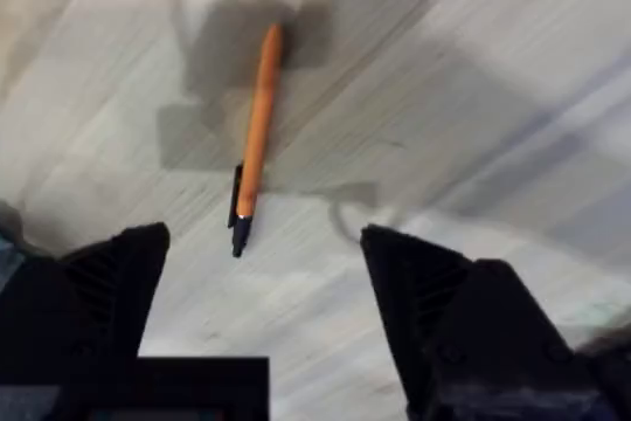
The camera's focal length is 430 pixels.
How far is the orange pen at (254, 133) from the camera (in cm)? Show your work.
Actual span ≈ 14.4 cm
Edges: (234, 255), (274, 24)
Span in the image = √((274 - 234)² + (255 - 24)²) = 234 px
Depth = focal length · actual span / span in the image = 430 · 14.4 / 234 = 26.5 cm
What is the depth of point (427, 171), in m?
0.249
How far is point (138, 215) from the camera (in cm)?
28.8
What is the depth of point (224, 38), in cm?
22.8
